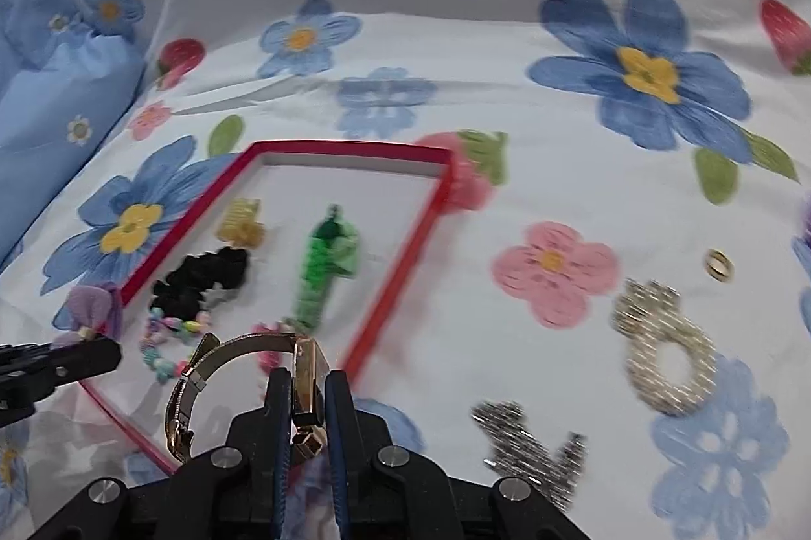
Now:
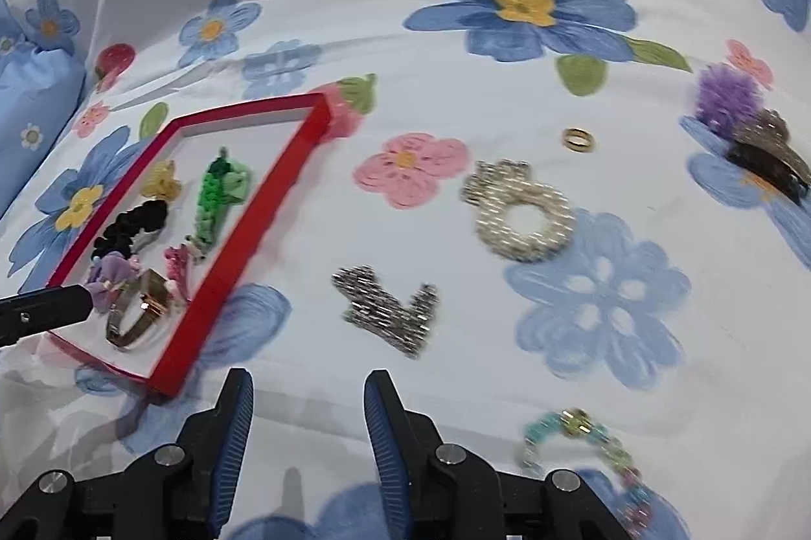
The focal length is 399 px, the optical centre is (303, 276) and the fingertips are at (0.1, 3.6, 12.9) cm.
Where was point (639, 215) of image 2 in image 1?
[762, 363]
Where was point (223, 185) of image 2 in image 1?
[331, 253]
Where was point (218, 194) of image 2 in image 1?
[326, 265]
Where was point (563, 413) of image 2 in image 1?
out of view
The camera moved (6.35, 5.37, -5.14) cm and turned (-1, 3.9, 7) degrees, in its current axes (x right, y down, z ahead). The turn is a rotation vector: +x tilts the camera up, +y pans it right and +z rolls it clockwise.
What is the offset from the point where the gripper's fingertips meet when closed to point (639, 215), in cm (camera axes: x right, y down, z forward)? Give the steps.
Match in image 1: (762, 363)
Lens distortion: too large to triangulate
Estimated depth ≈ 17.3 cm
Right of the camera ≈ 20.1 cm
Down from the camera ≈ -3.7 cm
Offset = (right, down, depth) - fingertips = (20.1, -3.7, 17.3) - (0.1, 3.6, 12.9) = (20.0, -7.3, 4.4) cm
Between the fingers? no
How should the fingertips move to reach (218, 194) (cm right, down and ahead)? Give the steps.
Match in image 1: (326, 265)
Lens distortion: small
Without the rotation = (326, 265) rotated by (1, -3.9, -7) degrees = (297, 257)
Disparity in x = 297 - 218 = 79 px
Pixels from centre = 297 - 303 = -6 px
Depth = (focal length * move right - pixels from centre * move ahead) / disparity = (399 * 6.35 - (-6) * (-5.14)) / 79 = (2533.65 - 30.84) / 79 = 2502.81 / 79 = 31.7 cm
Right of the camera ≈ -6.9 cm
Down from the camera ≈ -6.7 cm
Offset = (right, down, depth) - fingertips = (-6.9, -6.7, 31.7) - (0.1, 3.6, 12.9) = (-7.0, -10.3, 18.8) cm
Between the fingers? no
